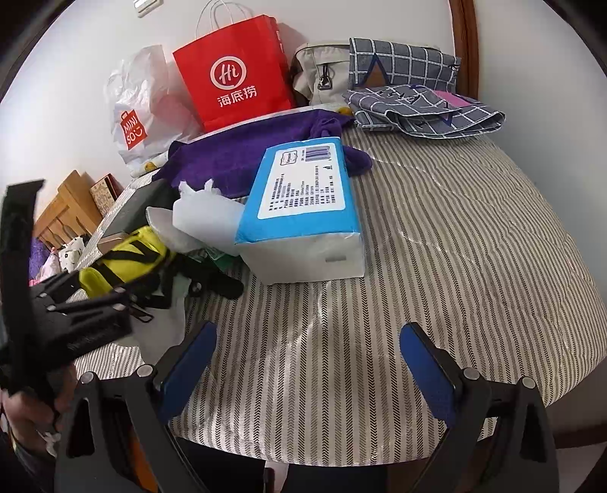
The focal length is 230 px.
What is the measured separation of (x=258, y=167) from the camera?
27.7 cm

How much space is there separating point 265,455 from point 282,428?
0.027m

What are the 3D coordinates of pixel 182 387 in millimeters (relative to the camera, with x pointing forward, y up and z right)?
(70, -50, -48)

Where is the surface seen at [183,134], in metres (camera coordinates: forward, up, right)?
(0.475, 0.313, -0.317)

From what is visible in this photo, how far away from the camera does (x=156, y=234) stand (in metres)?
0.193

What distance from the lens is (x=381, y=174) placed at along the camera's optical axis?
0.277 meters

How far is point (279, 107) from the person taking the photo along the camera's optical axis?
0.454 metres

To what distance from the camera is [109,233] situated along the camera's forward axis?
0.221 m

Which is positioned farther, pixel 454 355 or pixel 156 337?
pixel 156 337

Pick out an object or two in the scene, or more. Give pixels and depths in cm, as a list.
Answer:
- blue tissue pack (304, 205): 16.8 cm

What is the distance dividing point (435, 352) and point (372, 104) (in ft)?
1.147

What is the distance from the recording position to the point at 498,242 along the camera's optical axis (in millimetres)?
183

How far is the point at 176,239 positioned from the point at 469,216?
0.304m

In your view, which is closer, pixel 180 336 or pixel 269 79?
pixel 180 336

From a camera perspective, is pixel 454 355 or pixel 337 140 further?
pixel 337 140

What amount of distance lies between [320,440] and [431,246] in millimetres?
186

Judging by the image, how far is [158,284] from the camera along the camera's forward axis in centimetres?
16.9

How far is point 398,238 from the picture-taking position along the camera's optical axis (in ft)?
0.690
